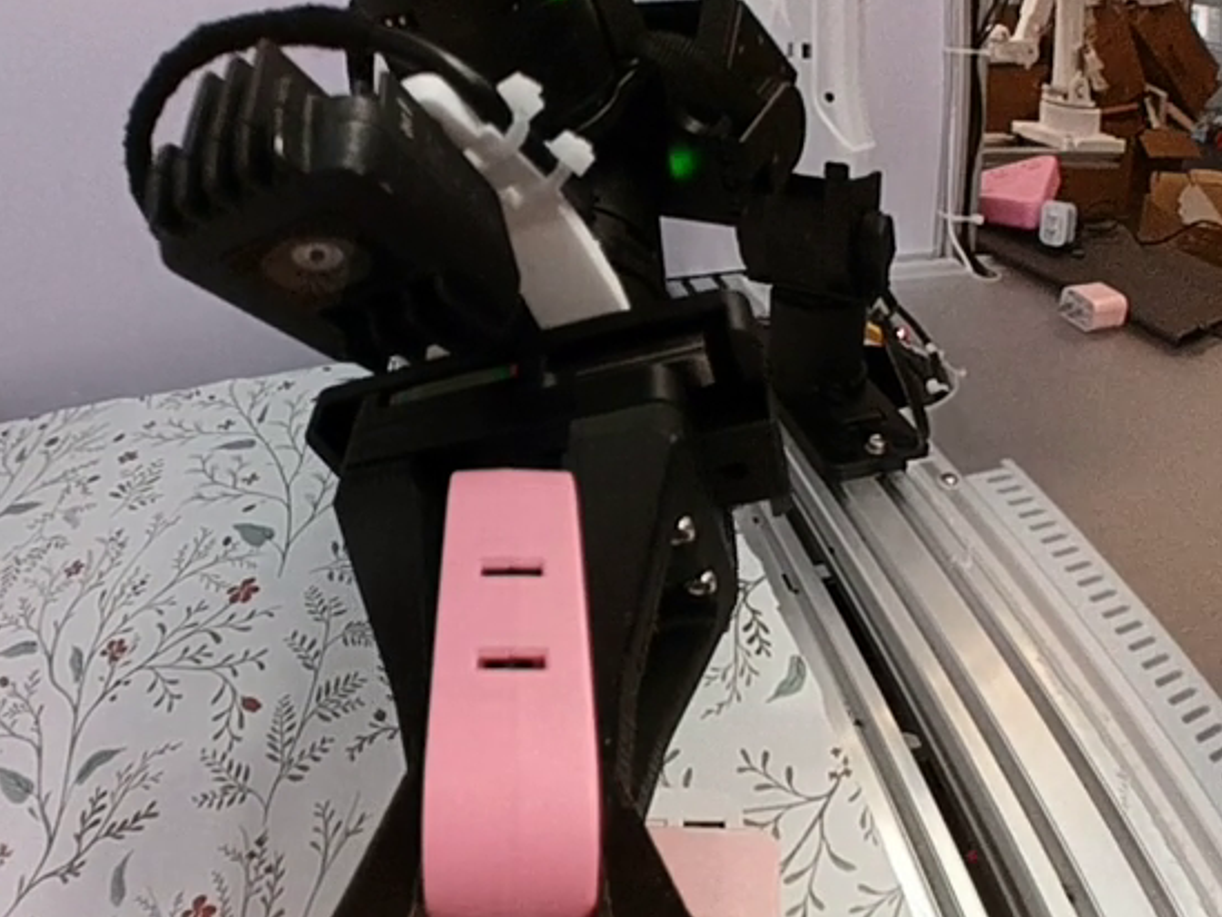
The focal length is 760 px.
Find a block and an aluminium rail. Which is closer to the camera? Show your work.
Block: pixel (510, 688), depth ~ 7.2 cm
Aluminium rail: pixel (1004, 622), depth ~ 27.6 cm
Depths: 7.2 < 27.6
Answer: block
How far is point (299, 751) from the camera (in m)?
0.279
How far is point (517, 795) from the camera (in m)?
0.064
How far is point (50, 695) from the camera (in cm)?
31.1
